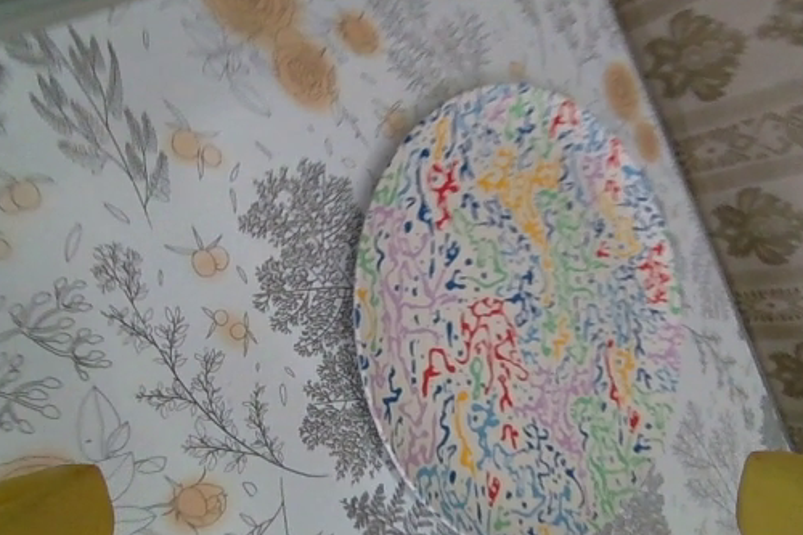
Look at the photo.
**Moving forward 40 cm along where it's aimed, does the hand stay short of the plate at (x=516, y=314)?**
No

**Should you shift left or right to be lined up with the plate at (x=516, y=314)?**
Right

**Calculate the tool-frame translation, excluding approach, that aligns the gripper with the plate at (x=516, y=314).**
5.6 cm right, 10.3 cm down

